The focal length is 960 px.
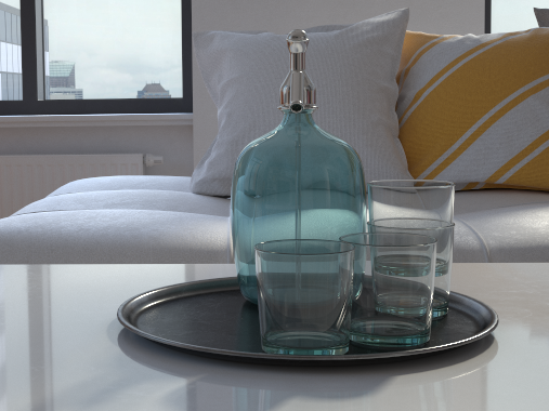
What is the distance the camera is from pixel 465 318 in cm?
87

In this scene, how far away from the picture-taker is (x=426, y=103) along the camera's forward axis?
7.29 feet

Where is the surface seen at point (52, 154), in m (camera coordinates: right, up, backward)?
(-0.81, 0.19, -3.46)

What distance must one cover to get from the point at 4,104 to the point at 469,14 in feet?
5.76

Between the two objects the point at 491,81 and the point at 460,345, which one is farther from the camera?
the point at 491,81

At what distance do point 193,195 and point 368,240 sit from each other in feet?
4.44

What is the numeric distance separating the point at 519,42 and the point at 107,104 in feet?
6.11

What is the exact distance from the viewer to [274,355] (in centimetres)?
70

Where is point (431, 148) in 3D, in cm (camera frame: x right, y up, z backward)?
(35, 13, -218)

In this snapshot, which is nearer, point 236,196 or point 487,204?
point 236,196

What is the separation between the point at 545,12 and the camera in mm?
2439

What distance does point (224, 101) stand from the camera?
2.29m

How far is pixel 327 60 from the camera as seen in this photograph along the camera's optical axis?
221 centimetres

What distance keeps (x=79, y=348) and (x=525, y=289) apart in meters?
0.49

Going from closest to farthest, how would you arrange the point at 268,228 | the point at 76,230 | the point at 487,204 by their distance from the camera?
the point at 268,228 → the point at 76,230 → the point at 487,204

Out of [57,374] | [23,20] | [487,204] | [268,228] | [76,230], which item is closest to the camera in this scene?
[57,374]

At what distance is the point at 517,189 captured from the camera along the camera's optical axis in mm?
2150

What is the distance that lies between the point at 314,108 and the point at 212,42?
5.05ft

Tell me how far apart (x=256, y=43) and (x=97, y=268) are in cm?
127

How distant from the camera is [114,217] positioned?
172 centimetres

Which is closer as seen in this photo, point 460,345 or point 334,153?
point 460,345

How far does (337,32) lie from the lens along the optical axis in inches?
89.7

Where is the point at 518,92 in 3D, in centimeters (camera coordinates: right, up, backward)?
(53, 25, -215)
